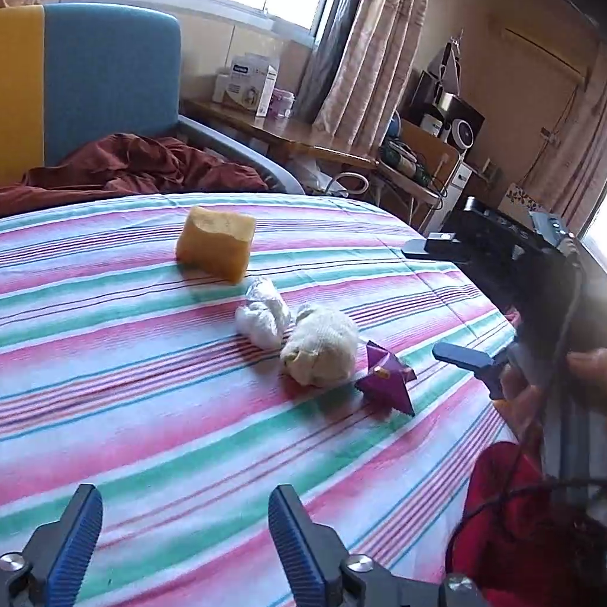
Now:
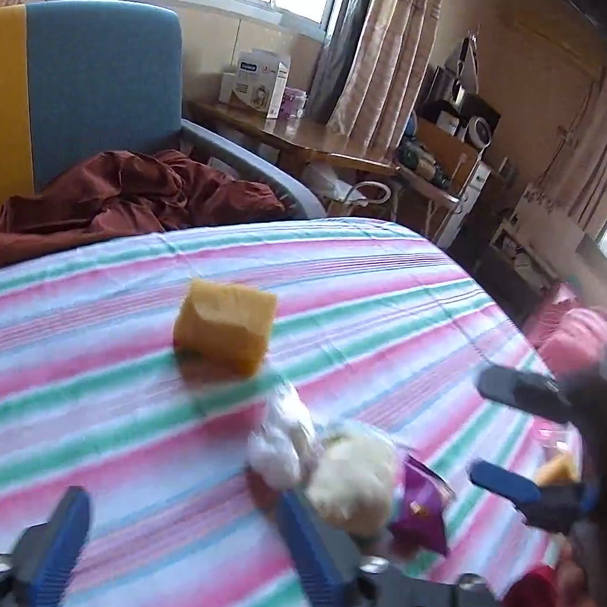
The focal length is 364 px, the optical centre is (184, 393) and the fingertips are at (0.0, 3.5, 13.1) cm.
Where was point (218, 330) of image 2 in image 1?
[212, 239]
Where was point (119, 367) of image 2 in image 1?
[134, 270]
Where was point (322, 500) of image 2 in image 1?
[295, 348]
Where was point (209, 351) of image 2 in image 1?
[205, 261]
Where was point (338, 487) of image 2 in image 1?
[308, 336]
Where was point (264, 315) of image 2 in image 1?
[247, 231]
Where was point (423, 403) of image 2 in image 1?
[383, 320]
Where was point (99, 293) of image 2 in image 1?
[116, 227]
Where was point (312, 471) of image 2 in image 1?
[287, 338]
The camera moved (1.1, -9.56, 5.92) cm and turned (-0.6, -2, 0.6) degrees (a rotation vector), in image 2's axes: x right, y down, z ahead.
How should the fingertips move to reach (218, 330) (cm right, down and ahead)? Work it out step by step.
Match in image 1: (212, 239)
Lens distortion: too large to triangulate
Depth by eye ≈ 23.4 cm
Right of the camera = (x - centre x) · depth / focal length = (218 - 184) · 23.4 / 364 = 2.2 cm
Down from the camera = (y - centre y) · depth / focal length = (330 - 393) · 23.4 / 364 = -4.0 cm
From the fingertips = (right, down, depth) - fingertips = (2.2, -4.0, 23.4) - (0.0, 3.5, 13.1) = (2.2, -7.5, 10.3) cm
Is that point where the fingertips would close? no
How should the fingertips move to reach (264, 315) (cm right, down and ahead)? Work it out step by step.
Match in image 1: (247, 231)
Lens distortion: too large to triangulate
Depth by eye ≈ 22.8 cm
Right of the camera ≈ 5.2 cm
Down from the camera ≈ -5.1 cm
From the fingertips = (right, down, depth) - fingertips = (5.2, -5.1, 22.8) - (0.0, 3.5, 13.1) = (5.2, -8.6, 9.7) cm
Is that point where the fingertips would close? no
